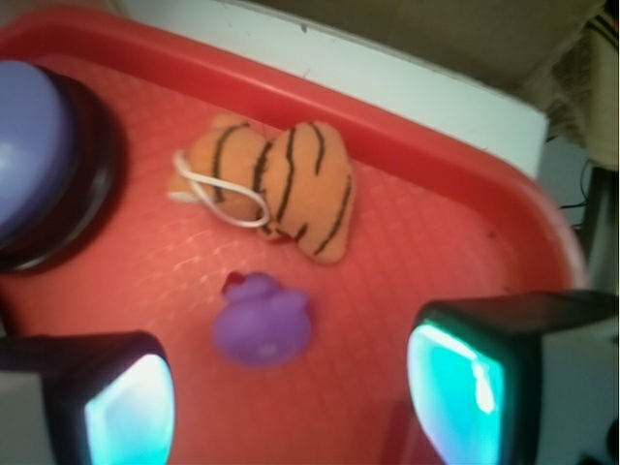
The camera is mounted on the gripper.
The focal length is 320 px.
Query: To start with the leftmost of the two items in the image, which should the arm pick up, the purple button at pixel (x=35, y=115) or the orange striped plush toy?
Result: The purple button.
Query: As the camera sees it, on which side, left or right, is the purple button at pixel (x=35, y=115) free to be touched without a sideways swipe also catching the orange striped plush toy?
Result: Left.
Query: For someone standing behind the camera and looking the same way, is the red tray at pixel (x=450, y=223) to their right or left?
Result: Right.
